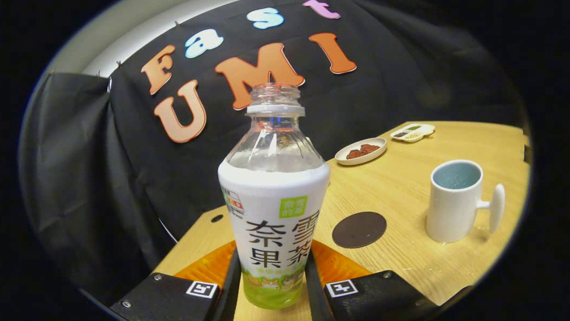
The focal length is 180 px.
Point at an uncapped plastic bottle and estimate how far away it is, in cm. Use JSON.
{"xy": [273, 208], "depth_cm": 7.4}
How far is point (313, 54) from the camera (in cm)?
65.5
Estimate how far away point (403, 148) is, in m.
0.436
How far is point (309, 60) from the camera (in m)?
0.662
